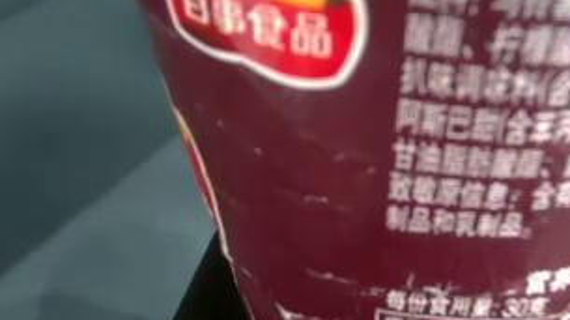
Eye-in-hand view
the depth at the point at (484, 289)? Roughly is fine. about 5 cm
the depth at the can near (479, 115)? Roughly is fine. about 4 cm
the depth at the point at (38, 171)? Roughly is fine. about 33 cm
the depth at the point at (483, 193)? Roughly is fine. about 4 cm
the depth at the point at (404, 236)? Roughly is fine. about 5 cm
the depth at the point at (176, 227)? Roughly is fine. about 31 cm
